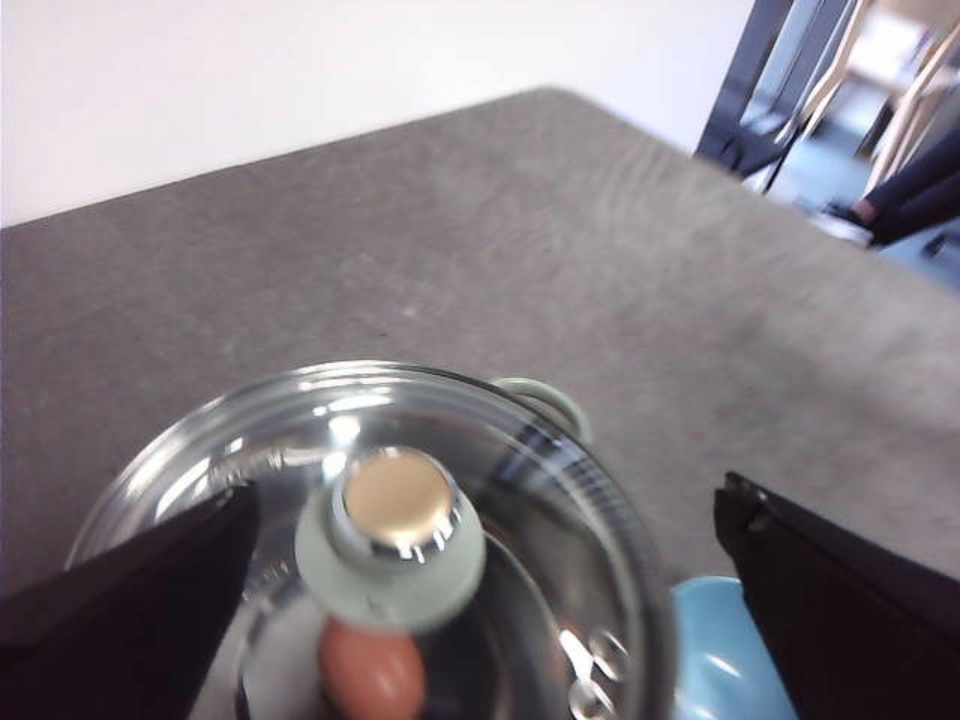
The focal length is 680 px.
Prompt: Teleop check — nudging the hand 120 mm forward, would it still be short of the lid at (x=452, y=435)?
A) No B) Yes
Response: B

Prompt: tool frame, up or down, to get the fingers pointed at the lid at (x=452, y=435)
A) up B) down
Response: B

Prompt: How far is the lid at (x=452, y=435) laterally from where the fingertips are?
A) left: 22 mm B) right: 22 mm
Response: A

